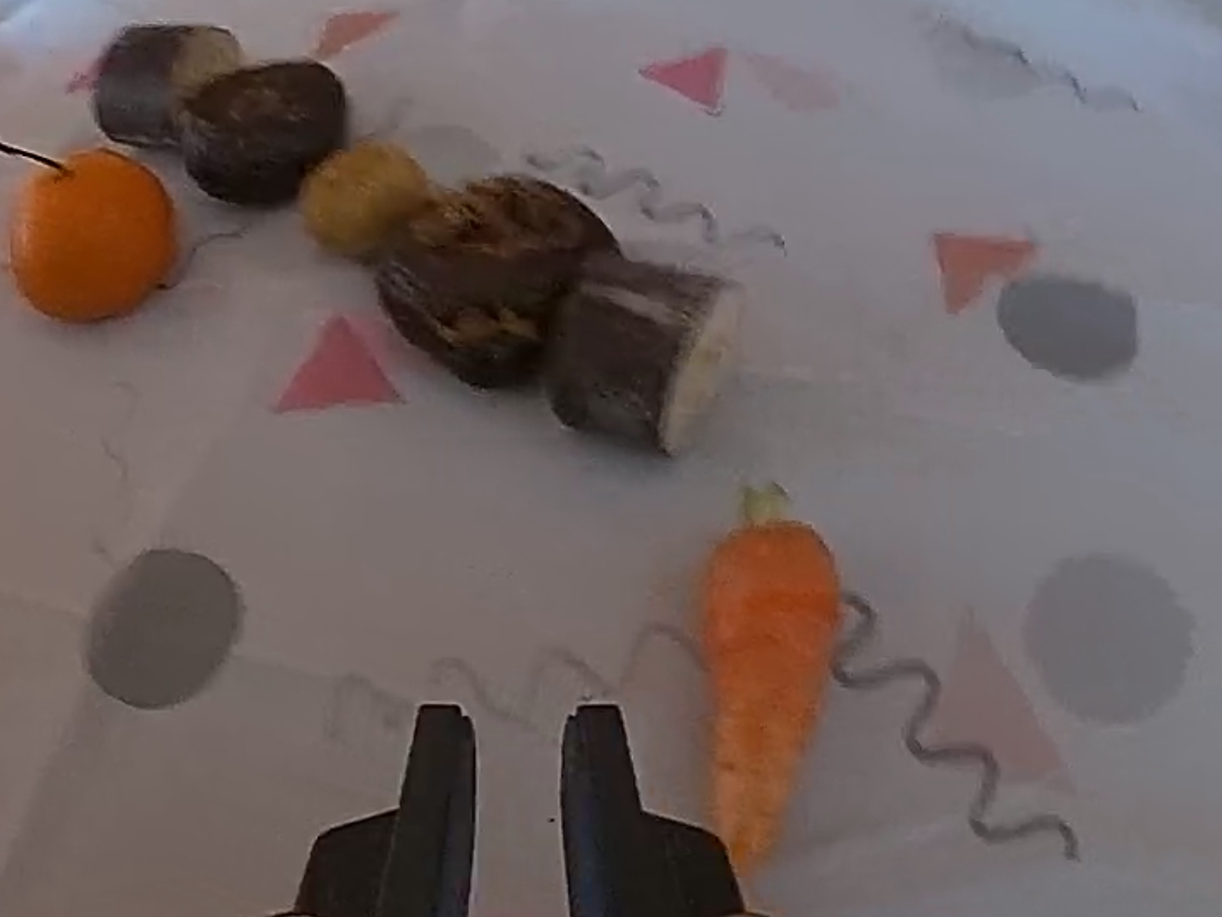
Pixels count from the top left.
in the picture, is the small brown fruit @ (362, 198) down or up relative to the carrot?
Up
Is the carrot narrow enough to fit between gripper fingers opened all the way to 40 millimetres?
Yes
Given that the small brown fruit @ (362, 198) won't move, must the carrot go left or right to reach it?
Left
